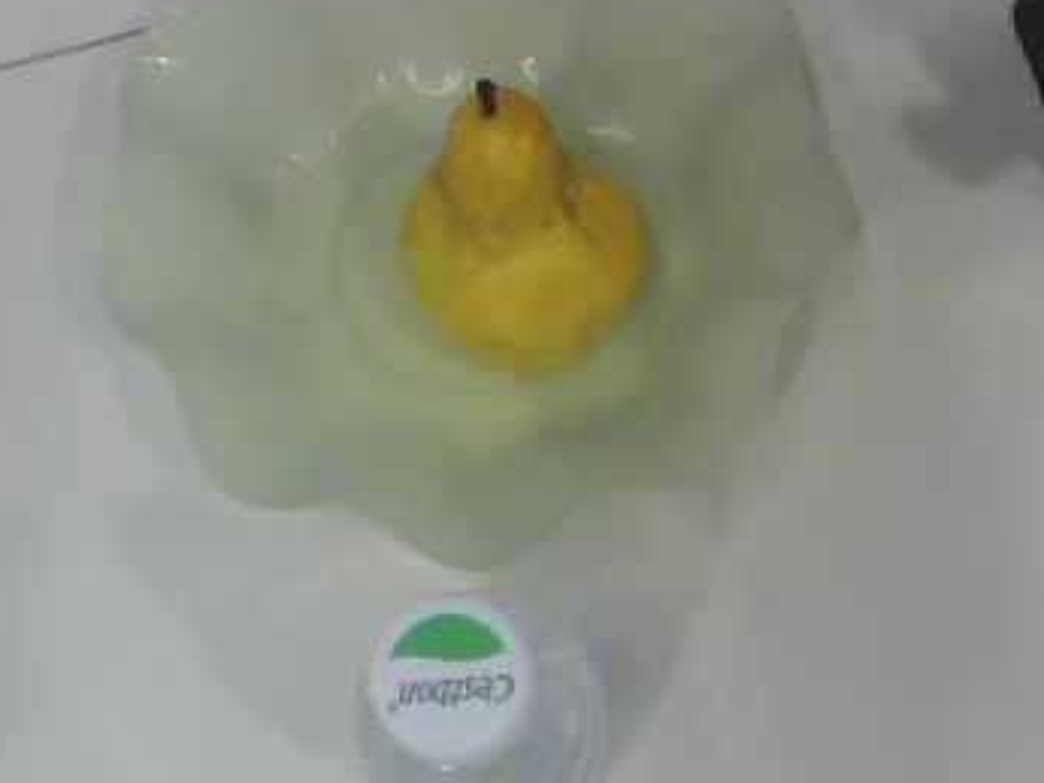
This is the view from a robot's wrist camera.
Q: Any idea how wide the yellow pear is?
A: It measures about 0.070 m.
Q: Depth estimate for the yellow pear, please.
A: It's about 0.414 m away.
